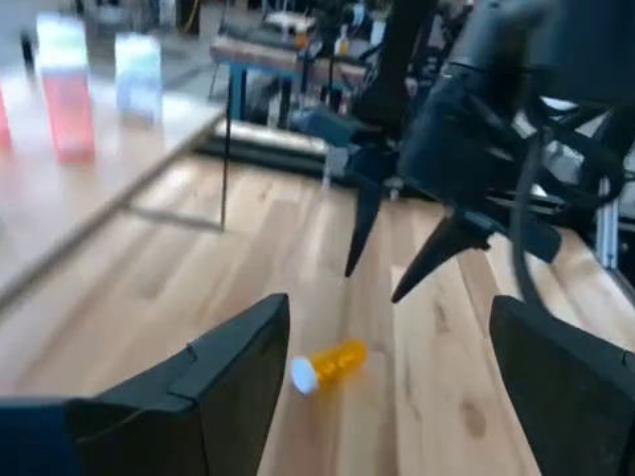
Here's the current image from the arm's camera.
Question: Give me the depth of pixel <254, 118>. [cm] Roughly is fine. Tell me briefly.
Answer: Pixel <254, 118> is at a depth of 211 centimetres.

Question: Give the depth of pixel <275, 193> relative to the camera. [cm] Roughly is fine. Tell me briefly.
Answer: Along the camera's viewing axis, pixel <275, 193> is 63 centimetres out.

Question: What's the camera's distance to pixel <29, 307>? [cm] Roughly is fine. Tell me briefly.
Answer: Seen from the camera, pixel <29, 307> lies at a depth of 38 centimetres.

